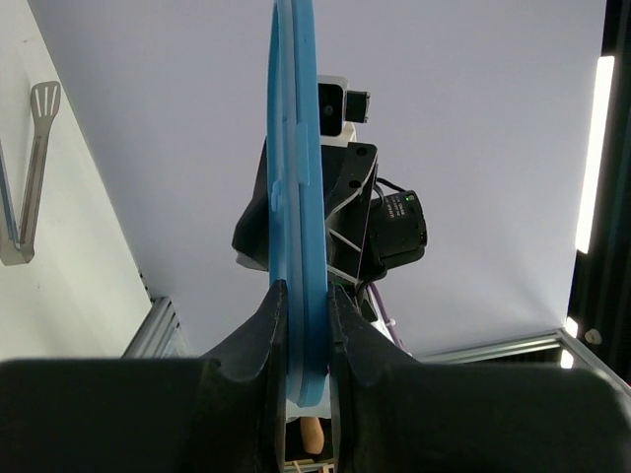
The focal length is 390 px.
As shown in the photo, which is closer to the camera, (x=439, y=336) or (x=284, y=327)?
(x=284, y=327)

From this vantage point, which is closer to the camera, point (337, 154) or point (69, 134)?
point (337, 154)

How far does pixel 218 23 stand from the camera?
656 mm

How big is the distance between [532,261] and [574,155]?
9.86 inches

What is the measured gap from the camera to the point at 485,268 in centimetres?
88.9

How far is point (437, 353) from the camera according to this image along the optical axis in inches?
38.55

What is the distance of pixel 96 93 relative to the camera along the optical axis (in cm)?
68.3

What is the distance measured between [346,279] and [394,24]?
59.2 centimetres

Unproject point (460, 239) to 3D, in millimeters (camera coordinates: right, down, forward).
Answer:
(320, 0, 852)

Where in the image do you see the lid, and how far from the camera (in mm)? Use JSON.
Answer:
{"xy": [297, 188], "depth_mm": 133}

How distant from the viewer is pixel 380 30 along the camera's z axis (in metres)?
0.67

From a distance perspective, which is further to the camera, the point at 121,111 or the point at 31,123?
the point at 121,111

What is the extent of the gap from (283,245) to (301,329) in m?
0.03

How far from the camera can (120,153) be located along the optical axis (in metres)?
0.73

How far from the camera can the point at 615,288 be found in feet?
7.02

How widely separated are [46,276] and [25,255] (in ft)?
0.21

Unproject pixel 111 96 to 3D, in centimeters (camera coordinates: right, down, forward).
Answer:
(-37.0, -26.0, 68.8)

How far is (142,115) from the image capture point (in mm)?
706
